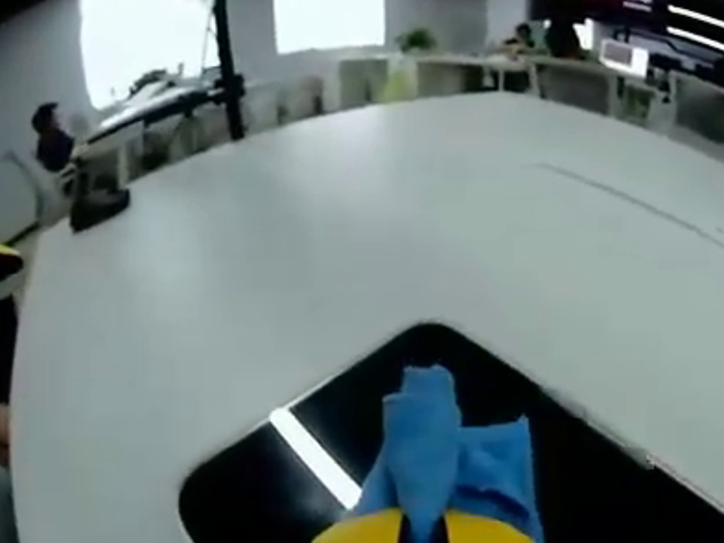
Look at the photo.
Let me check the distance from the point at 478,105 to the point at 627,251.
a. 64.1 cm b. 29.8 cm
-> a.
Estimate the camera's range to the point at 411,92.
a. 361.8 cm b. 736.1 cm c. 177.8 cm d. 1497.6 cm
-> a.
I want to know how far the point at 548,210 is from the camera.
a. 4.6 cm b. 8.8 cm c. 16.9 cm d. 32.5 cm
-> d.
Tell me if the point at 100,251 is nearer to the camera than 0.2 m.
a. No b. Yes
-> a.
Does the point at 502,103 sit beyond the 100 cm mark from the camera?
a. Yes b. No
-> b.
